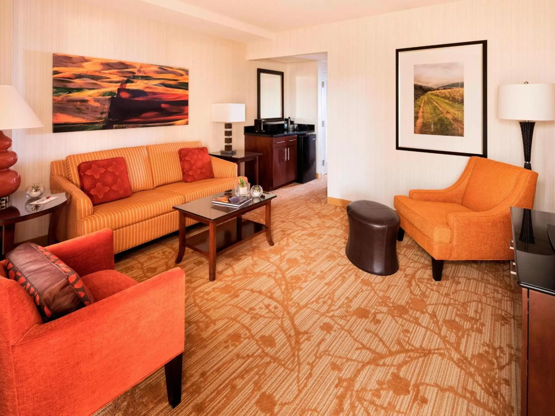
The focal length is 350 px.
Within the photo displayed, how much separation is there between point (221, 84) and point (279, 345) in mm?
4572

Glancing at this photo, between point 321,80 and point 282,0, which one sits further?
point 321,80

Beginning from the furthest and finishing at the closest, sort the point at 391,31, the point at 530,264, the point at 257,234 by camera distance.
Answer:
the point at 391,31
the point at 257,234
the point at 530,264

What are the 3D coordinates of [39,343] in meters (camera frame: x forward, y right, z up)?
(1.18, -0.80, -0.46)

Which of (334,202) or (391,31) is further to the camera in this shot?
(334,202)

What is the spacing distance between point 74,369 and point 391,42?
4677 millimetres

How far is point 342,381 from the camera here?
1835mm

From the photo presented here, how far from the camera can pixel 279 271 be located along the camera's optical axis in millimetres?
3160

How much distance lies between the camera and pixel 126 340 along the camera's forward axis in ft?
4.70

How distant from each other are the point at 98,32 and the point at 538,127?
15.9 ft

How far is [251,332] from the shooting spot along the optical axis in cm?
226

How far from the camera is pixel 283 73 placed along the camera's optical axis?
703 centimetres

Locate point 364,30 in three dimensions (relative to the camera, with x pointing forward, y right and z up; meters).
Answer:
(4.58, 1.16, 2.36)

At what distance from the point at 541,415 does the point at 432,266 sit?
1.68 m

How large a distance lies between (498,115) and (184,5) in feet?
12.0

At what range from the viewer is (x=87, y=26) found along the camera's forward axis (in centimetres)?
383

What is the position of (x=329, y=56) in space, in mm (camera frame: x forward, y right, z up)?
(4969, 757, 2179)

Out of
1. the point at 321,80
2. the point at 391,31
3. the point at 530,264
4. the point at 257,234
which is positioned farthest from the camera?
the point at 321,80

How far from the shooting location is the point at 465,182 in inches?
143

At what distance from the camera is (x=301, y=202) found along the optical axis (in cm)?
550

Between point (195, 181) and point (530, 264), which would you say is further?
point (195, 181)

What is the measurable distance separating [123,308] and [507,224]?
2.85 m

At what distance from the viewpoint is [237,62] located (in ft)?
19.1
